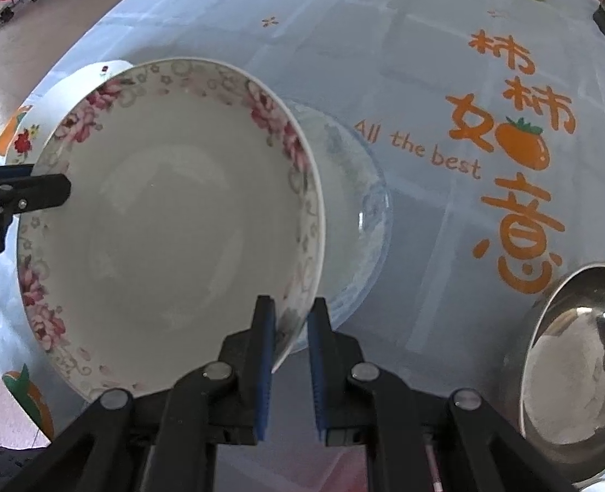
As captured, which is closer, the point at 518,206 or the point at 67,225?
the point at 67,225

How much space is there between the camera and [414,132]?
238 millimetres

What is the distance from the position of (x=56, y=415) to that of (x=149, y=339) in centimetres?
14.5

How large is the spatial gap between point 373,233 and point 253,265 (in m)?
0.078

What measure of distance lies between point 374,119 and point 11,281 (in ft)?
1.155

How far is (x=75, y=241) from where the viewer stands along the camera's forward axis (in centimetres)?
16.2

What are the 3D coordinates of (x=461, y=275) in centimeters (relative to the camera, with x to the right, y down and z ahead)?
(10.4, 2.1, 20.1)

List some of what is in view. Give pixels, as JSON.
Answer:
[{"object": "steel bowl", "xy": [587, 363]}, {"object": "clear glass dish", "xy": [363, 209]}]

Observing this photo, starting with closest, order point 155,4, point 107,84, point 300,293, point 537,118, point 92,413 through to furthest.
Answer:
1. point 92,413
2. point 300,293
3. point 107,84
4. point 537,118
5. point 155,4

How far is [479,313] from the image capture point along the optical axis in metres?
0.193

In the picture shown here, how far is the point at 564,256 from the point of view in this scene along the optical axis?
197 mm

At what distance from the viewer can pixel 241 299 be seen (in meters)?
0.146

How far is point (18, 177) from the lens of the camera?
0.138m

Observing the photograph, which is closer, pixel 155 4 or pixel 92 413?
pixel 92 413

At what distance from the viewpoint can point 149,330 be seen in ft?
0.503

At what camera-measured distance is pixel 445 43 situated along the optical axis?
27.3cm

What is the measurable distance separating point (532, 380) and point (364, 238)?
0.146 m

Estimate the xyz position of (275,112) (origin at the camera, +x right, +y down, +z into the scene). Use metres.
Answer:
(-0.011, -0.055, 0.129)
